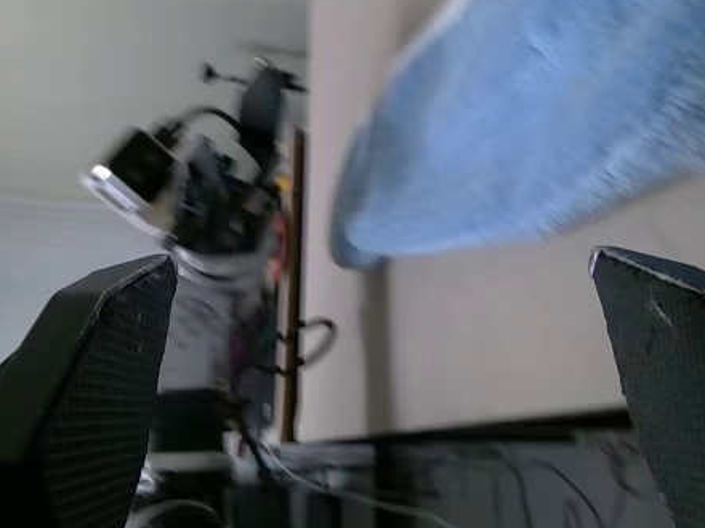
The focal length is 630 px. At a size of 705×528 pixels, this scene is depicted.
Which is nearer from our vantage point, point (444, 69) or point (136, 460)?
point (136, 460)

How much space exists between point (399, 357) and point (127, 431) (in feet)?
0.905

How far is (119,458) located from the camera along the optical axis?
78 millimetres

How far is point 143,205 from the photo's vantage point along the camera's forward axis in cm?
36.1

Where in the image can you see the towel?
(620, 63)

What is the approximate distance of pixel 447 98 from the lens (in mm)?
270

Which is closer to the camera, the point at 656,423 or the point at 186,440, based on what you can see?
the point at 656,423

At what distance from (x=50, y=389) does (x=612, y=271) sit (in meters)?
0.077

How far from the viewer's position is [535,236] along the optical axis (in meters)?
0.206

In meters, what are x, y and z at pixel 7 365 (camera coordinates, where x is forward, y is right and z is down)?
(0.064, -0.036, 0.011)

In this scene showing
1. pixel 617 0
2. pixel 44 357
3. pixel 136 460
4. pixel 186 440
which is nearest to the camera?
pixel 44 357

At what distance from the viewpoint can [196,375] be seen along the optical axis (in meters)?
0.396

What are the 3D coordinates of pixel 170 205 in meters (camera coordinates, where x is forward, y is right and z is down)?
(0.364, -0.106, -0.034)

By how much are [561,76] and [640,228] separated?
0.054 m

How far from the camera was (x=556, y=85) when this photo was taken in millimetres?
184

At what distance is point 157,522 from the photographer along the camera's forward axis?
1.124 ft

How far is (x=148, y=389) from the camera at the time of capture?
8.9 centimetres

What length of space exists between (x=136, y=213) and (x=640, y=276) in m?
0.323
